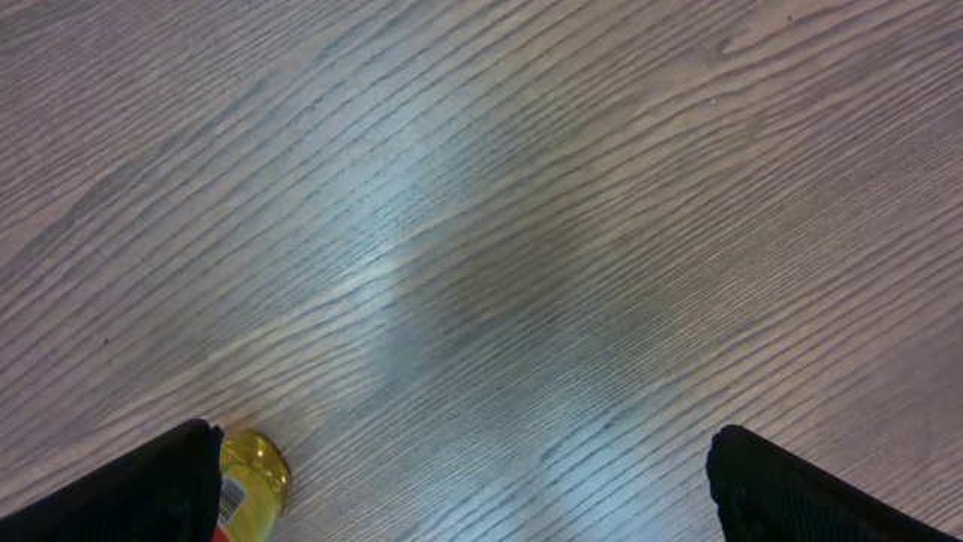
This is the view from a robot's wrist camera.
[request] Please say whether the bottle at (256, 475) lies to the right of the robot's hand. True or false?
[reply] false
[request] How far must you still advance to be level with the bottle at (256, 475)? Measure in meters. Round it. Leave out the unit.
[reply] 0.13
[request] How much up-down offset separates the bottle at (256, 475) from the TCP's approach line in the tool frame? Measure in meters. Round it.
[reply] down by 0.15
